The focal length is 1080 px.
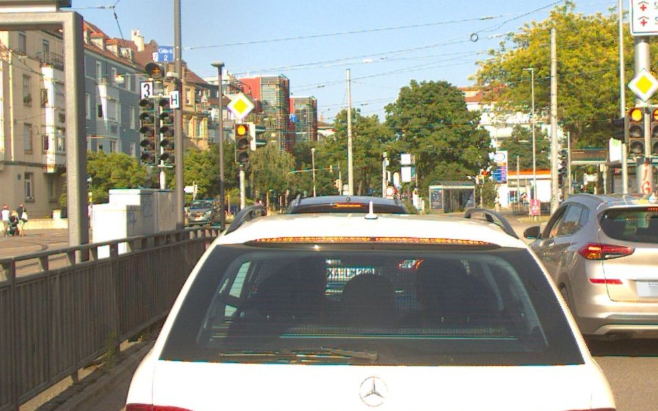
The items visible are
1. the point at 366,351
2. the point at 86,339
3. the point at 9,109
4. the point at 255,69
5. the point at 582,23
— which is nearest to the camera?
the point at 366,351

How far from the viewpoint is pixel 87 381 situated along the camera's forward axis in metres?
7.93

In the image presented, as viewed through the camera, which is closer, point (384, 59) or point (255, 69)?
point (255, 69)

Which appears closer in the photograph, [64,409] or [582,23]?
[64,409]

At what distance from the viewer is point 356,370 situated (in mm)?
3322

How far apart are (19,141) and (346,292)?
3058 inches

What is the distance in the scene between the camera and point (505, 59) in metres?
68.8

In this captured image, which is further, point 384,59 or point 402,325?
point 384,59

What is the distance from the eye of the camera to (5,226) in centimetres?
6235

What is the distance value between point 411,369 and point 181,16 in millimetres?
11277

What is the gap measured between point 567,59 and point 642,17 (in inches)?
1960

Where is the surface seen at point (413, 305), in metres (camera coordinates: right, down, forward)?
(0.27, 0.30, 3.37)

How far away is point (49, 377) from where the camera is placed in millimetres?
7154

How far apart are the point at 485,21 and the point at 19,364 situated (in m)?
25.0

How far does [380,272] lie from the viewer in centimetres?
357

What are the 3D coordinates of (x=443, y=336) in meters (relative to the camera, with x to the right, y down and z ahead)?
(0.36, 0.39, 3.33)

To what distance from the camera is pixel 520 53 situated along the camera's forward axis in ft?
221

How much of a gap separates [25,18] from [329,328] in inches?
220

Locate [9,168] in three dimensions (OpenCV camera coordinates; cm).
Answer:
(-2237, -247, 7669)

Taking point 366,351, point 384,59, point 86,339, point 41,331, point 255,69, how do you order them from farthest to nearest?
1. point 384,59
2. point 255,69
3. point 86,339
4. point 41,331
5. point 366,351

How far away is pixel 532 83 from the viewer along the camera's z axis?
63523mm

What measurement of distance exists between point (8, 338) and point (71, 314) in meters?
1.40

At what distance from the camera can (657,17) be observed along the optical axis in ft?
61.6
